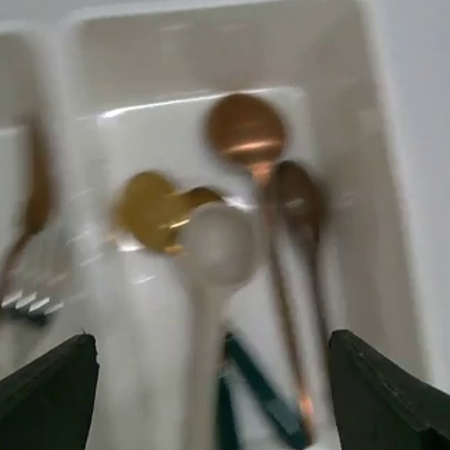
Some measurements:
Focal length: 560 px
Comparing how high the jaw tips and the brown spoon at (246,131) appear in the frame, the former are lower.
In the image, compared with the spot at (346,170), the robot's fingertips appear lower.
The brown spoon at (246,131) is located 188 millimetres from the end effector's fingertips.
